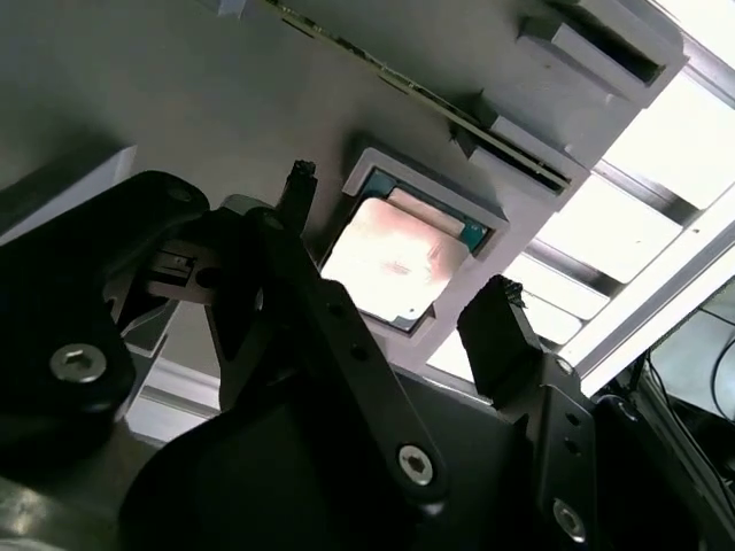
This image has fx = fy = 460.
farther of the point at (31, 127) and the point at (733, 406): point at (733, 406)
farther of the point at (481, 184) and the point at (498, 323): point at (481, 184)
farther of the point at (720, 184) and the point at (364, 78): point at (720, 184)
